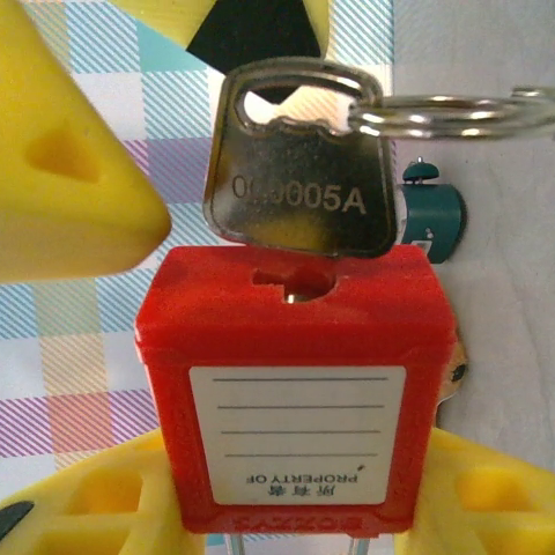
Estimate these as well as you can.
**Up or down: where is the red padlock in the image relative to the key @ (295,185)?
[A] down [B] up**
A

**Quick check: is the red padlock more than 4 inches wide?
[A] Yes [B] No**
B

